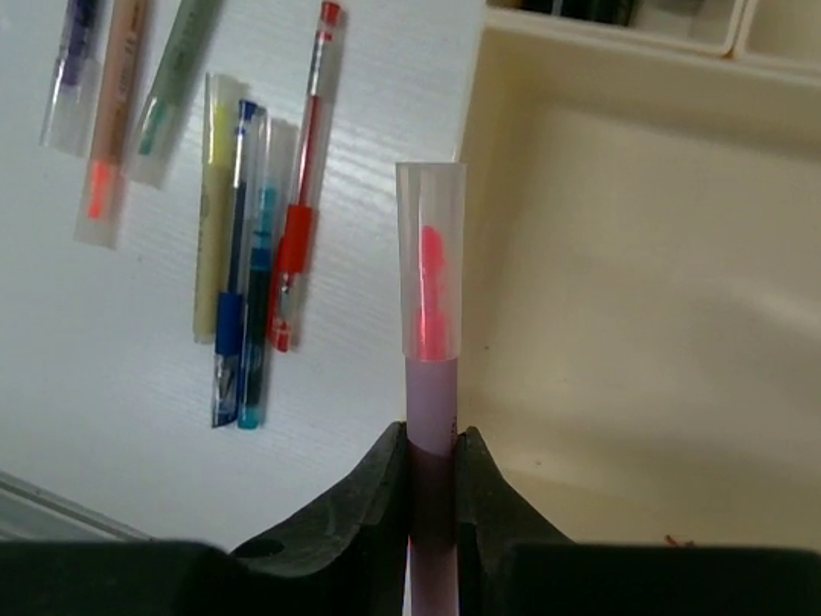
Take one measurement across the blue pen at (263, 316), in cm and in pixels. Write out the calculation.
True span ≈ 14.0 cm
Edge pixels: (255, 428), (278, 119)
Span in the image = sqrt((278 - 255)^2 + (428 - 119)^2) = 310 px
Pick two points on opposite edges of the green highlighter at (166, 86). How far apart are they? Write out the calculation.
True span ≈ 1.8 cm
Edge pixels: (153, 82), (190, 94)
Span in the image = sqrt((190 - 153)^2 + (94 - 82)^2) = 39 px
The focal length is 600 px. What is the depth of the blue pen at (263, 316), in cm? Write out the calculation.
Distance = focal length * true span / span in the image = 600 * 14.0 / 310 = 27.1 cm
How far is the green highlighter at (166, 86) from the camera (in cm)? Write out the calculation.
Distance = focal length * true span / span in the image = 600 * 1.8 / 39 = 27.7 cm
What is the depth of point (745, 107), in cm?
20.2
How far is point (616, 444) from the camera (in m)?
0.260
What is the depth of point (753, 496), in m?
0.255
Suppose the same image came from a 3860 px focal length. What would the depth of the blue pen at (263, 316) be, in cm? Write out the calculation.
Distance = focal length * true span / span in the image = 3860 * 14.0 / 310 = 174.3 cm
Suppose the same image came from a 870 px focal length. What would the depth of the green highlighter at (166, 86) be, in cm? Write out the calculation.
Distance = focal length * true span / span in the image = 870 * 1.8 / 39 = 40.2 cm
